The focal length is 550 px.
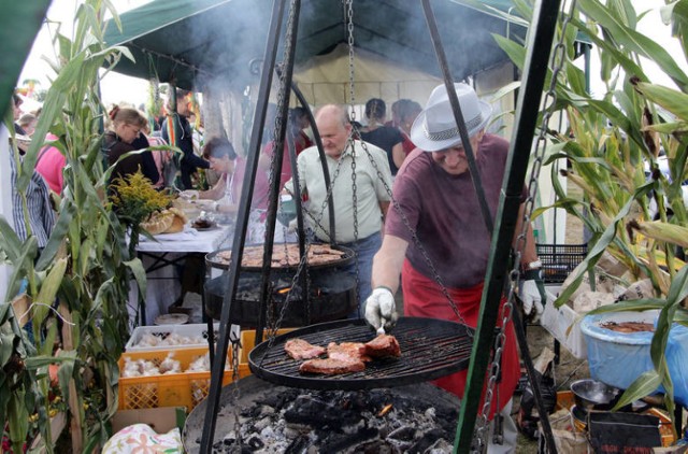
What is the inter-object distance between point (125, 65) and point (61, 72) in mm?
5319

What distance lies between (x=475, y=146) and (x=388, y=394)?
1.38 meters

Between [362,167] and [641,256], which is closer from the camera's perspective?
[641,256]

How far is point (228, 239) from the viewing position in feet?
19.4

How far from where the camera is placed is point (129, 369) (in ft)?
12.9

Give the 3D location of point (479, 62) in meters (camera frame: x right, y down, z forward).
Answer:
(1.91, -2.31, 7.76)

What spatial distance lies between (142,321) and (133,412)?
1792 mm

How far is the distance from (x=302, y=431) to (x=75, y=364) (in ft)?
3.84

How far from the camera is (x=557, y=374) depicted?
4820 mm

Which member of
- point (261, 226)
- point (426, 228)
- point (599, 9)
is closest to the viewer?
point (599, 9)

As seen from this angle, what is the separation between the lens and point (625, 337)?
2.81 m

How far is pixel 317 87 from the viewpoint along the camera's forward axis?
10.7 meters

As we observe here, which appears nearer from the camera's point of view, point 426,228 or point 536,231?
point 426,228

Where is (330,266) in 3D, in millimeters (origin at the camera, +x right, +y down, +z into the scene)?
(-85, 247, 3477)

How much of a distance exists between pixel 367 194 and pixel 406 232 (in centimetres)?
177

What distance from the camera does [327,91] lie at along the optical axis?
10.8m

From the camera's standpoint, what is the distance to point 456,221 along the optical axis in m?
2.98

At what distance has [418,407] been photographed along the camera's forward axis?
2730 mm

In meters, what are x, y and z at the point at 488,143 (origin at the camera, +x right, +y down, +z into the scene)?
(0.79, -0.46, 3.02)

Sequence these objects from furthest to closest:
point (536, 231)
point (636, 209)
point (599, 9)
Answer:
point (536, 231), point (636, 209), point (599, 9)

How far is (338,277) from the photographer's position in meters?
4.15

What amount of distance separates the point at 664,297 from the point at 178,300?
519 cm

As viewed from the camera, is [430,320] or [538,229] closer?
[430,320]
